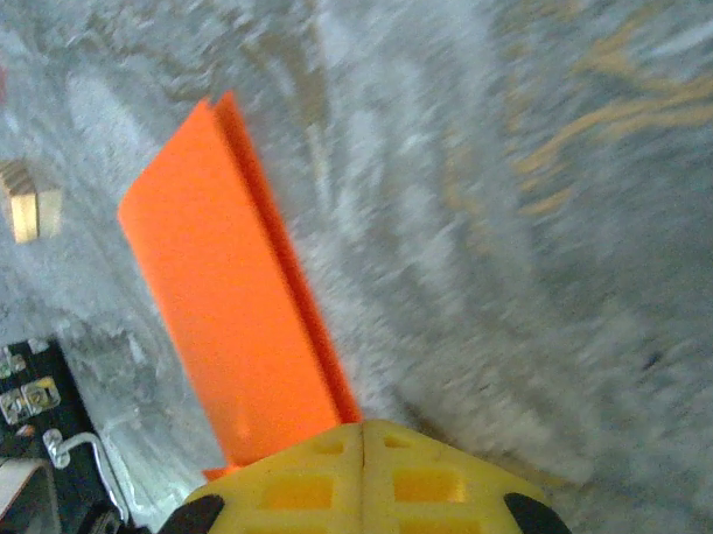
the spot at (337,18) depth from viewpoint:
7.8cm
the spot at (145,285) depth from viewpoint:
19.6cm
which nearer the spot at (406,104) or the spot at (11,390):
The spot at (406,104)
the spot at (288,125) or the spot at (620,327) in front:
The spot at (620,327)
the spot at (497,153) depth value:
6.5cm
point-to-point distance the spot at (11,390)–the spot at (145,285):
30.9cm
